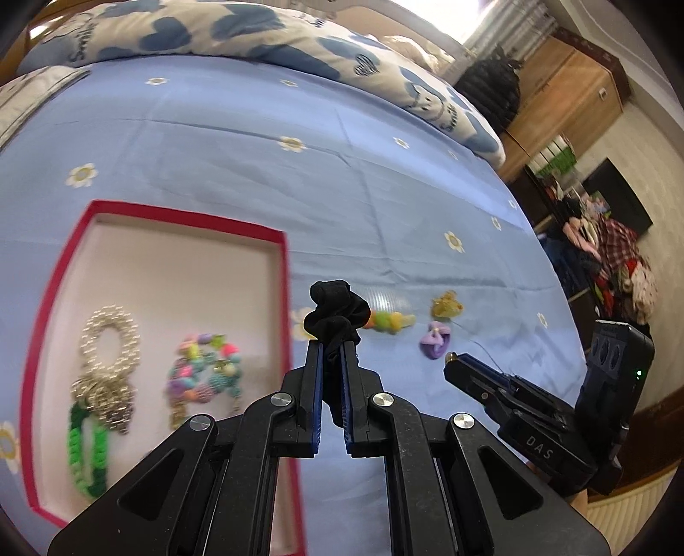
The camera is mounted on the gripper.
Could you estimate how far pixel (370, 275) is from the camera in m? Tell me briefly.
The camera is separated from pixel (370, 275) by 0.308 m.

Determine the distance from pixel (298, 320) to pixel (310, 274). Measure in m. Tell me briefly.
The distance of pixel (298, 320) from pixel (310, 274) is about 0.055 m.

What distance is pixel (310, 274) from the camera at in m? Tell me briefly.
Pixel (310, 274) appears at a camera distance of 0.273 m.

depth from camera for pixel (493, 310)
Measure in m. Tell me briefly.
Along the camera's viewing axis, pixel (493, 310) is 0.395 m out.

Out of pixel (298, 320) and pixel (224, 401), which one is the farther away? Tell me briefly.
Comparing pixel (298, 320) with pixel (224, 401), the object at greater depth is pixel (298, 320).

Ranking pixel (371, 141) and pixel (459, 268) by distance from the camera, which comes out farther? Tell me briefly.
Ranking pixel (371, 141) and pixel (459, 268) by depth, the farther comes out as pixel (371, 141).

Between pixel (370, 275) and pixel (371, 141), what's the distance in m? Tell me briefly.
The segment joining pixel (370, 275) and pixel (371, 141) has a length of 0.355 m.

